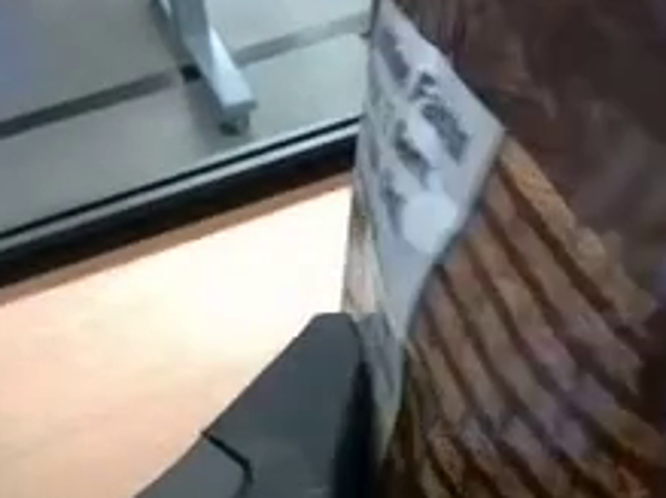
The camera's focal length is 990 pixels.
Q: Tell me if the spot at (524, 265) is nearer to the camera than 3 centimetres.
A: nope
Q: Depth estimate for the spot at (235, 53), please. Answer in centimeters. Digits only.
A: 222.7
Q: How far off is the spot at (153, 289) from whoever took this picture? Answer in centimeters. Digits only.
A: 22.1
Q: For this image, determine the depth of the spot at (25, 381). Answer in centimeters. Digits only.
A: 20.1
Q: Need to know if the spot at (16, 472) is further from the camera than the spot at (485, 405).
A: yep
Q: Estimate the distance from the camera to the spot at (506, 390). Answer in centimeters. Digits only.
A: 6.7
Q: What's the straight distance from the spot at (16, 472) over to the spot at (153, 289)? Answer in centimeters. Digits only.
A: 5.3
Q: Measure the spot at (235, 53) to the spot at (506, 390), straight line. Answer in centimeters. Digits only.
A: 222.1
